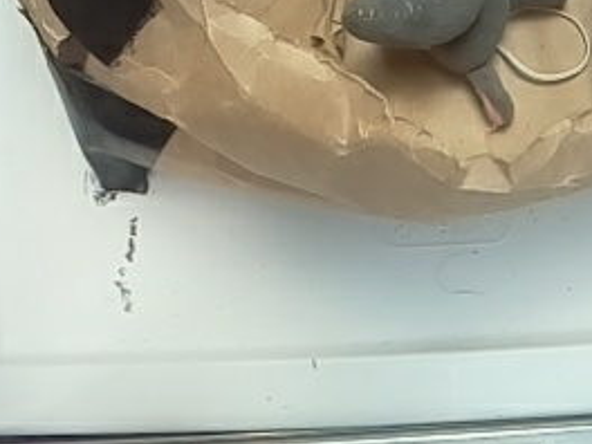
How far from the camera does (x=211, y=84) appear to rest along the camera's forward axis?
168 mm

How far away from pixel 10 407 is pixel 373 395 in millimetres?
139

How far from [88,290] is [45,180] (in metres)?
0.046

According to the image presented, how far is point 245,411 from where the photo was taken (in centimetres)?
27.6

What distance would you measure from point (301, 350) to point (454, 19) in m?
0.130

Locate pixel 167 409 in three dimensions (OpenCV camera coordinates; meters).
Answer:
(-0.048, 0.070, 0.279)

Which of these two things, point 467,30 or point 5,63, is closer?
point 467,30

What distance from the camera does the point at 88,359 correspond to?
0.285 m

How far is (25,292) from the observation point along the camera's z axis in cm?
29.0

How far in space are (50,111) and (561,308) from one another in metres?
0.209

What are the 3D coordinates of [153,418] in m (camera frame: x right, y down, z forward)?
(-0.054, 0.073, 0.279)

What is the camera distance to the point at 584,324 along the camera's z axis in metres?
0.264

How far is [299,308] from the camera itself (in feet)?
0.907

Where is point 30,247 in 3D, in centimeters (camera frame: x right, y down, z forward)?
(-10.2, 1.0, 29.1)

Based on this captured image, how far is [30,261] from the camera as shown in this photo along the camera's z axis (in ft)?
0.954

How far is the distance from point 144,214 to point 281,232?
5.3cm

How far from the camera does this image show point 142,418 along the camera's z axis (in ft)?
0.919

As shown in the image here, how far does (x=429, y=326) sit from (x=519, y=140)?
3.09 inches

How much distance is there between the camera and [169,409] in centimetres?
27.9
